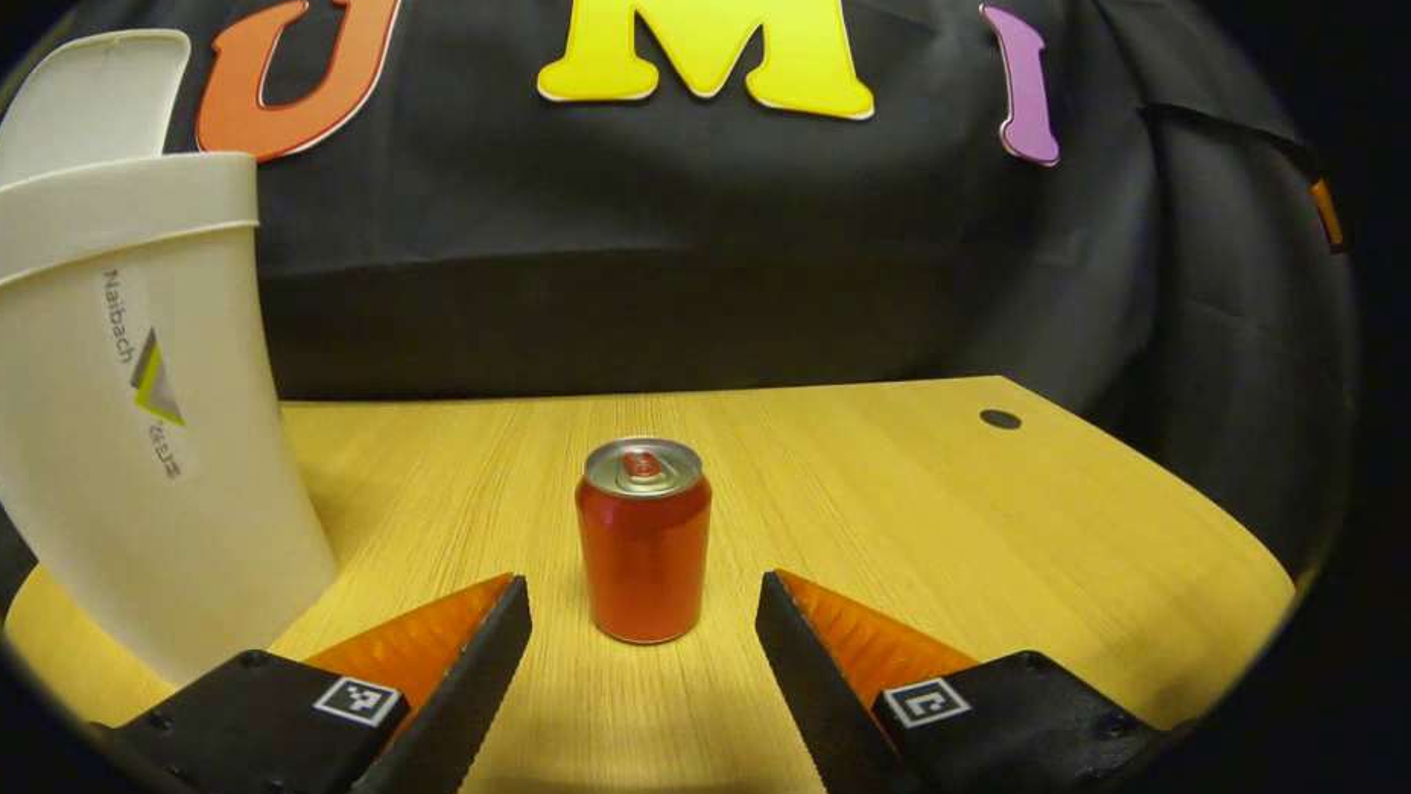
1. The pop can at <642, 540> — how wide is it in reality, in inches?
2.2in.
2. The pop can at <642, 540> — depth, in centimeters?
19.3cm.
